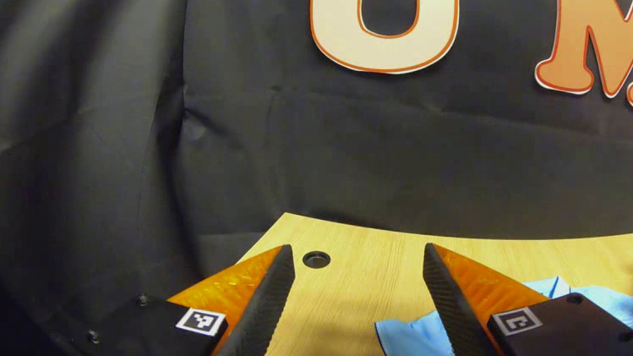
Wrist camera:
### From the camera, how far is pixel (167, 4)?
39.2 centimeters

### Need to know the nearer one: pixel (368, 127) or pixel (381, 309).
pixel (381, 309)

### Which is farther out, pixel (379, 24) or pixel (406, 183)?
pixel (406, 183)

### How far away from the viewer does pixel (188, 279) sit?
62.2 centimeters

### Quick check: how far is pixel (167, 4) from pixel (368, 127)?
52.7 centimeters

